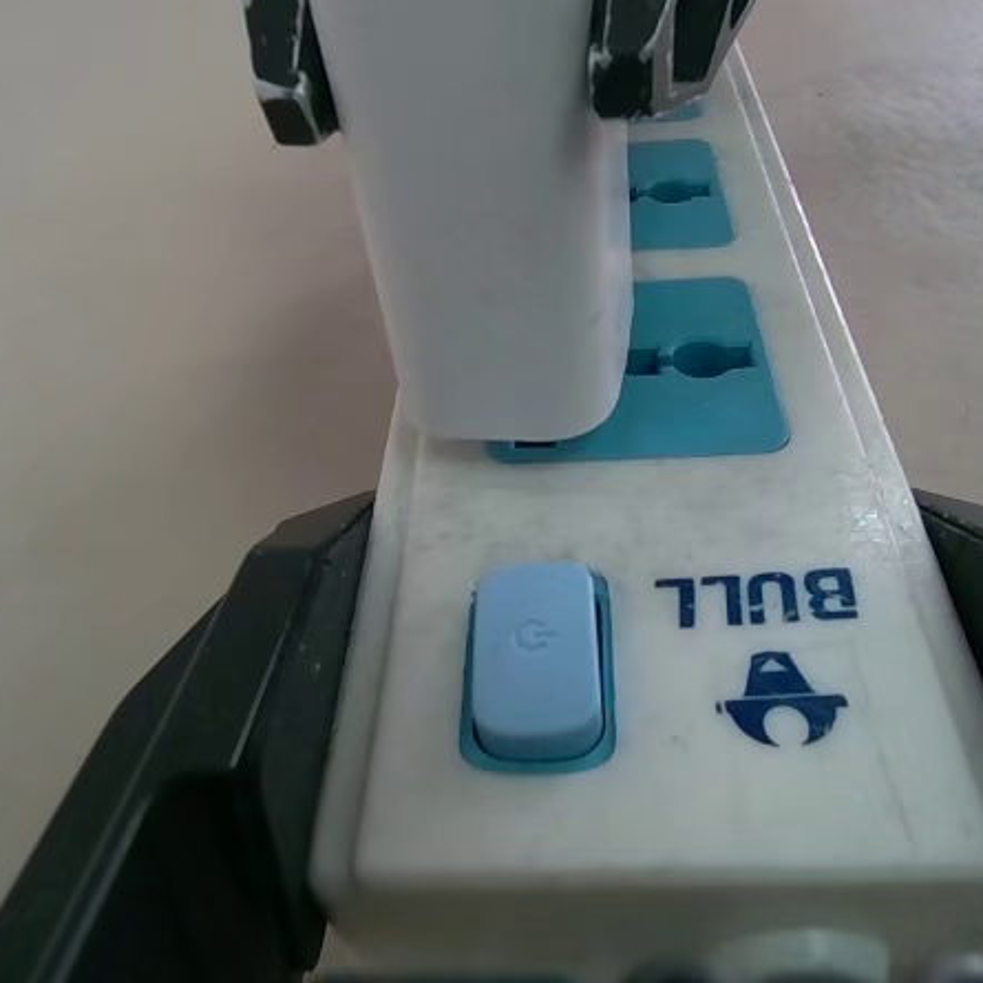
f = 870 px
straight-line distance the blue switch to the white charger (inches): 1.6
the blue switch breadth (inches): 0.4
